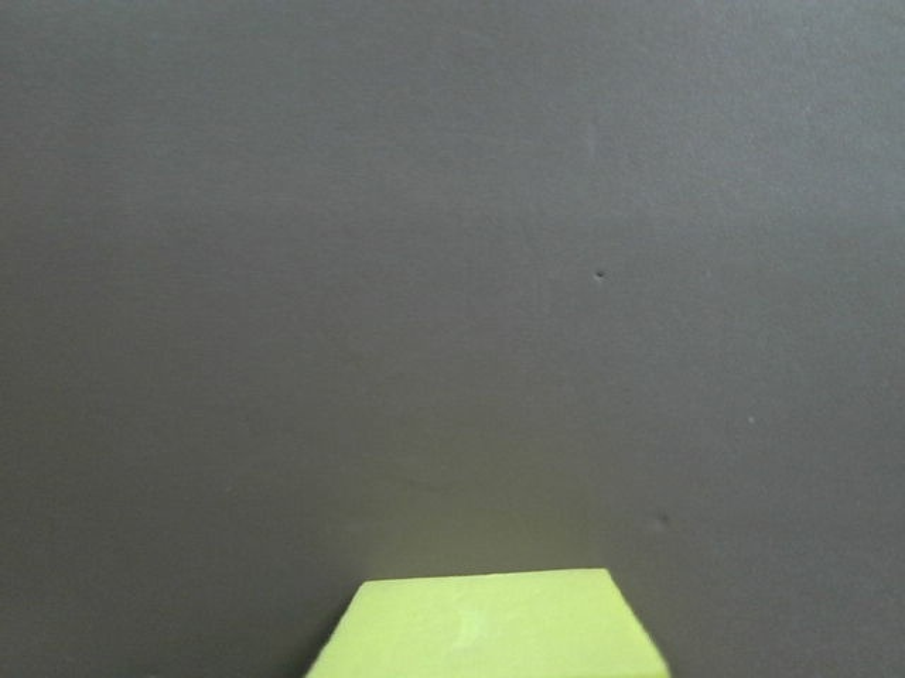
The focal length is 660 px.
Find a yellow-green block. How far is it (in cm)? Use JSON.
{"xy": [557, 622], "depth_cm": 13.2}
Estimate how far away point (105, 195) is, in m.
0.18
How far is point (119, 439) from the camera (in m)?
0.17
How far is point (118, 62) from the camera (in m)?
0.18
